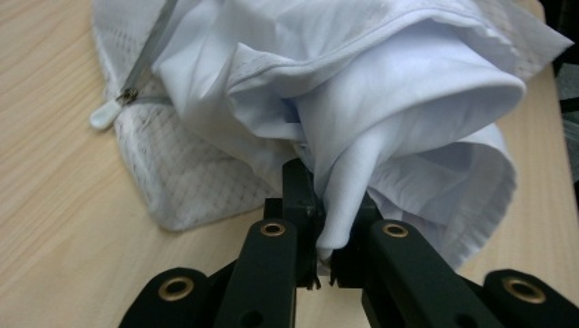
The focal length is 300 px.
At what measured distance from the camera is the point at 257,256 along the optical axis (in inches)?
2.44

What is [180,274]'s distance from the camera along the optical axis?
59 mm

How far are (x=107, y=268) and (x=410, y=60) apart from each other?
0.151 m

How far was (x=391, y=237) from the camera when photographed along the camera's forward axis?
0.069 metres

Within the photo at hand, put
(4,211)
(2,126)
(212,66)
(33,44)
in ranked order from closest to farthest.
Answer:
(212,66), (4,211), (2,126), (33,44)

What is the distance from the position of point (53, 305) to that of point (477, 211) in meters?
0.176

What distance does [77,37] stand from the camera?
0.209 metres

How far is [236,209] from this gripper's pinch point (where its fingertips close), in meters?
0.057

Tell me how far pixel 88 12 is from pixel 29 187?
14.8cm

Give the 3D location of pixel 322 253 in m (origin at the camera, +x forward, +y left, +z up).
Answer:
(0.078, -0.009, -0.024)

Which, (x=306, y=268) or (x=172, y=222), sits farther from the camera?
(x=172, y=222)

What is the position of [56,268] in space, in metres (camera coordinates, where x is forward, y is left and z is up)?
(0.134, 0.106, -0.047)

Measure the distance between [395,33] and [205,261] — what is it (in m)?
0.126

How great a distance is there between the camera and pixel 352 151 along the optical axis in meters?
0.075

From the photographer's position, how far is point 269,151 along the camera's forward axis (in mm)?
108

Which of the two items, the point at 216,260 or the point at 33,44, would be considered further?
the point at 33,44

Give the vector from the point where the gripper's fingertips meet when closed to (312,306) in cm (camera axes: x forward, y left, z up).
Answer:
(2.6, -0.1, -6.0)

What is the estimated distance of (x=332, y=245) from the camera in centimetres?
7.5

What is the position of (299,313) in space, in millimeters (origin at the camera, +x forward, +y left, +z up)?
(138, -5, -70)

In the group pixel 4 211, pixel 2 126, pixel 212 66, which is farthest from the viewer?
pixel 2 126

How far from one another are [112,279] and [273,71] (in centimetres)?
12.2

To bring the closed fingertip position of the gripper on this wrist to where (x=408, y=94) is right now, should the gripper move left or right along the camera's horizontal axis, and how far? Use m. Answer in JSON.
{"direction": "right", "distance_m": 0.019}

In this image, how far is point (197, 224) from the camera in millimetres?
150

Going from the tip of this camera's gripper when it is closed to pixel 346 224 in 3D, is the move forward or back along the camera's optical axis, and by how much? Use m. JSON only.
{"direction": "back", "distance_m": 0.038}

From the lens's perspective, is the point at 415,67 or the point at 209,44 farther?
the point at 209,44

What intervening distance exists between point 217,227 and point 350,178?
96 mm

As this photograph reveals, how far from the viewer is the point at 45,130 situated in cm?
16.8
